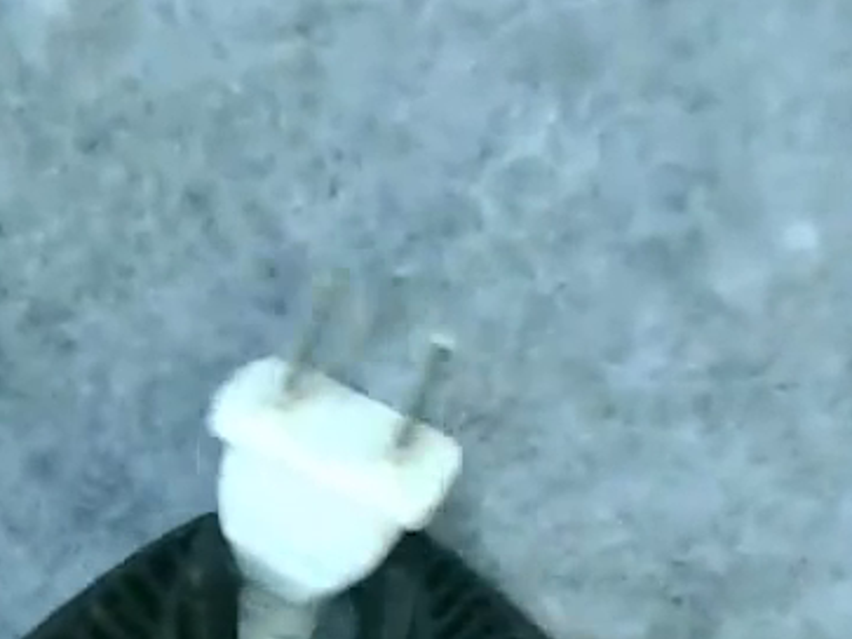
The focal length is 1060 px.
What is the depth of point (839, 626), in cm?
11.5
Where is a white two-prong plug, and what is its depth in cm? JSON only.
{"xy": [329, 473], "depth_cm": 10.0}
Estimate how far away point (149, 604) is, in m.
0.105
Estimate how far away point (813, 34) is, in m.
0.092
